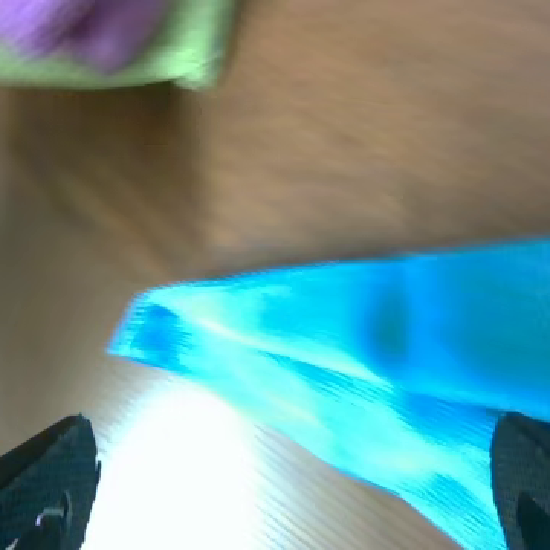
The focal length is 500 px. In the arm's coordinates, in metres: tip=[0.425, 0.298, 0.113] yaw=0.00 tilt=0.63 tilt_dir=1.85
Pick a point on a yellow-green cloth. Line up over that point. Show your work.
Yellow-green cloth: pixel (184, 55)
Where the gripper would land: (336, 407)
Gap right in the picture ≈ -0.068 m
Gap up in the picture ≈ 0.157 m
Picture right, in the arm's axes = (cos(yaw), sin(yaw)) = (cos(0.00), sin(0.00)) = (1.000, 0.000)
Picture up, in the arm's axes = (-sin(yaw), cos(yaw)) = (0.000, 1.000)
Move = gap right × picture right + gap up × picture up = -0.068 × (1.000, 0.000) + 0.157 × (0.000, 1.000) = (-0.068, 0.157) m
Goal = tip + move = (0.425, 0.298) + (-0.068, 0.157) = (0.357, 0.455) m
Length of the move = √((-0.068)² + 0.157²) = 0.171 m
Lined up before moving (within 0.02 m)? 0.171 ≥ 0.02, so no
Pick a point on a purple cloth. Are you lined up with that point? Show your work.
Purple cloth: pixel (98, 29)
Where the gripper would land: (336, 407)
Gap right in the picture ≈ -0.090 m
Gap up in the picture ≈ 0.149 m
Picture right, in the arm's axes = (cos(yaw), sin(yaw)) = (cos(0.00), sin(0.00)) = (1.000, 0.000)
Picture up, in the arm's axes = (-sin(yaw), cos(yaw)) = (0.000, 1.000)
Move = gap right × picture right + gap up × picture up = -0.090 × (1.000, 0.000) + 0.149 × (0.000, 1.000) = (-0.090, 0.149) m
Goal = tip + move = (0.425, 0.298) + (-0.090, 0.149) = (0.335, 0.447) m
Length of the move = √((-0.090)² + 0.149²) = 0.174 m
Lined up (within 0.02 m)? 0.174 ≥ 0.02, so no
